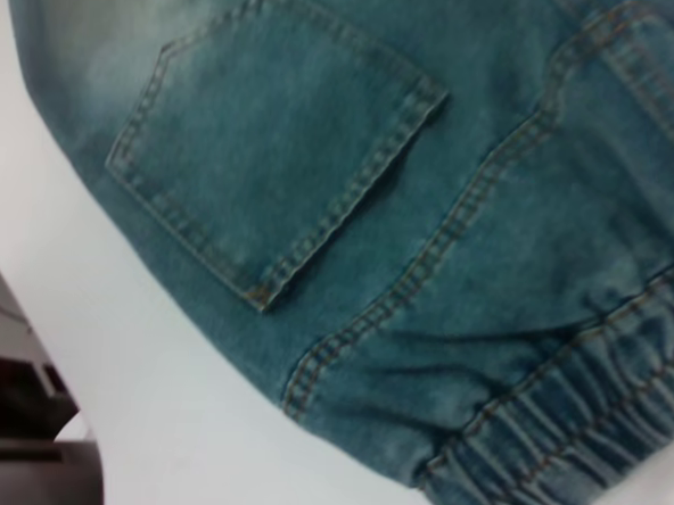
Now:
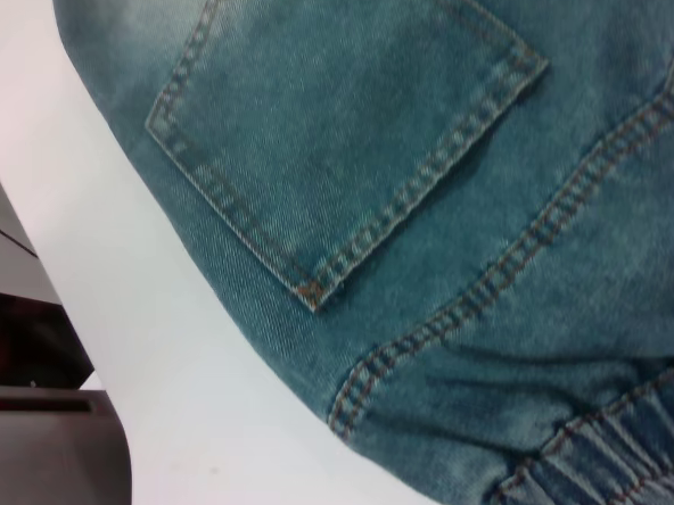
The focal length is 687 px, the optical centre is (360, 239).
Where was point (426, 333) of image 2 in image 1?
[363, 325]
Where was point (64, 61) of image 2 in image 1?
[30, 115]
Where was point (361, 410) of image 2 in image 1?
[310, 394]
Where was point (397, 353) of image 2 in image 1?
[340, 344]
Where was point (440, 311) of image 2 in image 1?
[373, 304]
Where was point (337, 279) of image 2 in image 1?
[282, 282]
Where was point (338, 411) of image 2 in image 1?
[290, 396]
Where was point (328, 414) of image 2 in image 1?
[281, 400]
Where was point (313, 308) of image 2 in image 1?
[261, 309]
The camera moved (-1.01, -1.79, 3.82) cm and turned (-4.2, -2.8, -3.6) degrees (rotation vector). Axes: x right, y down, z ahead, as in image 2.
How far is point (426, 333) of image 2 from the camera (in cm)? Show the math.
Same point in image 1: (363, 325)
Lens distortion: small
Without the rotation = (363, 325) rotated by (4.2, 2.8, 3.6) degrees = (393, 275)
Shift in y = 275 - 333 = -58 px
Pixels from centre = 275 - 239 = 36 px
Depth = (focal length * move down - pixels from centre * move ahead) / shift = (687 * (-1.79) - 36 * 3.82) / (-58) = (-1229.73 - 137.52) / (-58) = -1367.25 / (-58) = 23.6 cm
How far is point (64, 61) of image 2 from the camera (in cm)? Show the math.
Same point in image 1: (30, 115)
Lens distortion: small
Without the rotation = (30, 115) rotated by (4.2, 2.8, 3.6) degrees = (75, 46)
Shift in y = 46 - 61 = -15 px
Pixels from centre = 46 - 239 = -193 px
Depth = (focal length * move down - pixels from centre * move ahead) / shift = (687 * (-1.79) - (-193) * 3.82) / (-15) = (-1229.73 - (-737.26)) / (-15) = -492.47 / (-15) = 32.8 cm
